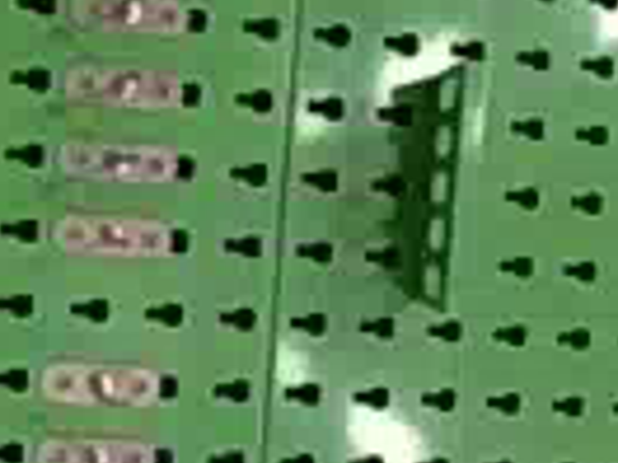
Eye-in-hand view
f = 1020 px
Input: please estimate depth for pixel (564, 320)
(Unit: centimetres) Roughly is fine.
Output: 83 centimetres, roughly.
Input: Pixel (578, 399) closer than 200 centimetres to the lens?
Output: Yes.
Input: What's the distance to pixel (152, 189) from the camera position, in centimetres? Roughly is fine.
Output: It's 76 centimetres away.
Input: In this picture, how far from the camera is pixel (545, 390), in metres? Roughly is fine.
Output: Close to 0.83 metres.
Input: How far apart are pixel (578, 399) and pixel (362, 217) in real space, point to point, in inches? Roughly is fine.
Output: It comes to 9 inches.
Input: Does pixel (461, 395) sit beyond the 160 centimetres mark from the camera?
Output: No.
